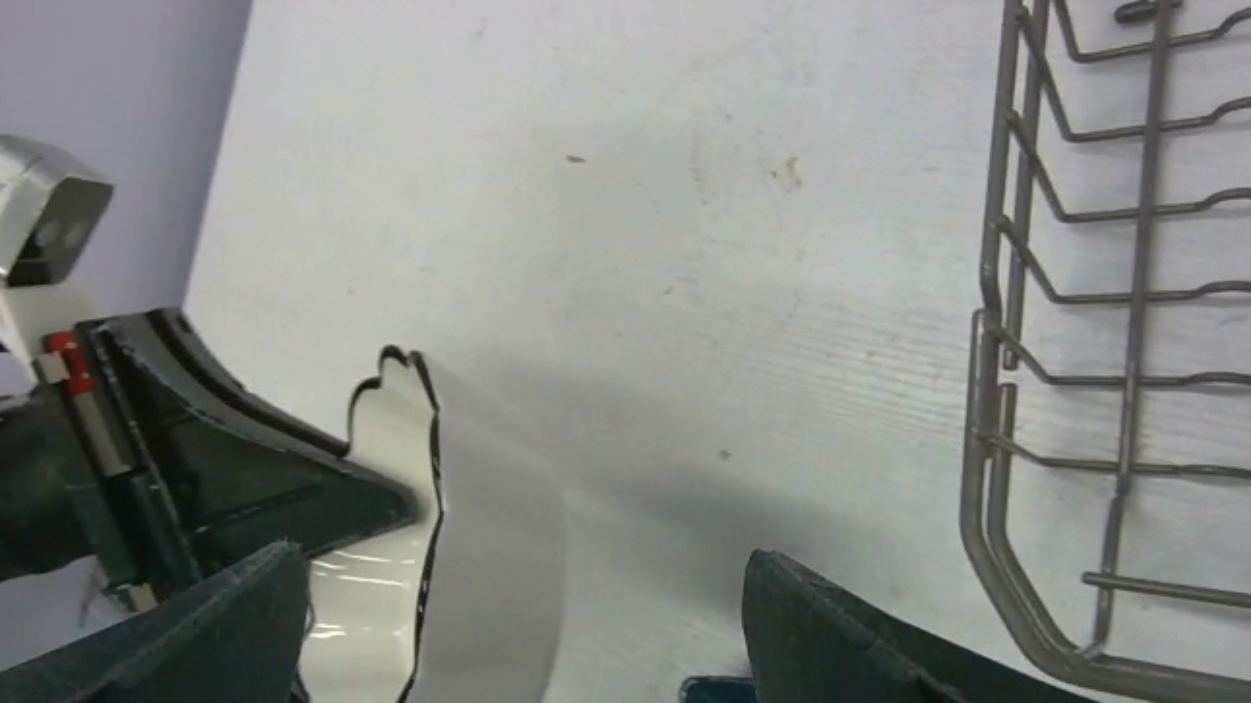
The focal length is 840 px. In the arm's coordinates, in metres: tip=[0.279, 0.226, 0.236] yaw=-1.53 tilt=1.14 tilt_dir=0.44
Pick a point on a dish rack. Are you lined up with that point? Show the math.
Dish rack: pixel (1159, 126)
Going straight down, the gripper lands at: (918, 562)
Gap right in the image: about 0.087 m
Gap up in the image: about 0.148 m
Image right, in the arm's axes = (cos(yaw), sin(yaw)) = (cos(-1.53), sin(-1.53)) = (0.041, -0.999)
Image up, in the arm's axes = (-sin(yaw), cos(yaw)) = (0.999, 0.041)
Move = gap right * image right + gap up * image up = 0.087 * (0.041, -0.999) + 0.148 * (0.999, 0.041) = (0.151, -0.081) m
Target = tip + move = (0.279, 0.226) + (0.151, -0.081) = (0.430, 0.145) m
Distance to move = sqrt(0.151^2 + (-0.081)^2) = 0.171 m
Lined up (within 0.02 m)? 0.171 >= 0.02, so no
